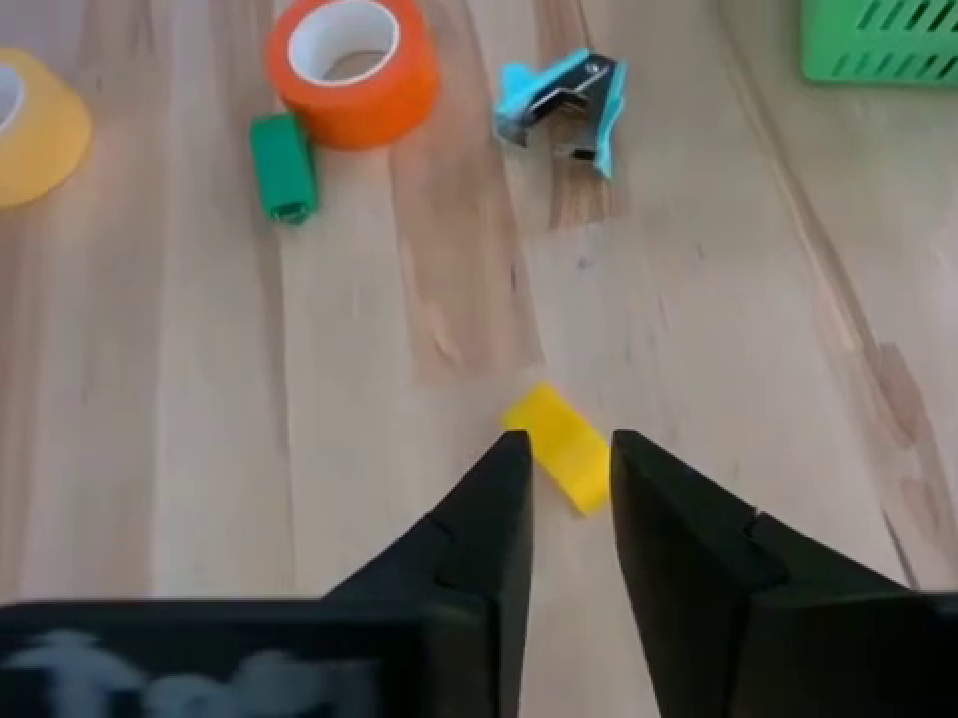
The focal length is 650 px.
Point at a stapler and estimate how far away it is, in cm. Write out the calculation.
Pixel: (577, 86)
Edges: (503, 97), (617, 118)
Span in the image = sqrt((617 - 503)^2 + (118 - 97)^2) = 116 px
Physical span ≈ 4.0 cm
Depth = focal length * physical span / span in the image = 650 * 4.0 / 116 = 22.4 cm
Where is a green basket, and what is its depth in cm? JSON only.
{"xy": [955, 42], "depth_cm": 20.9}
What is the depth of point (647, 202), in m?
0.231
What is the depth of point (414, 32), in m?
0.239
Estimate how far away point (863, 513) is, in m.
0.187
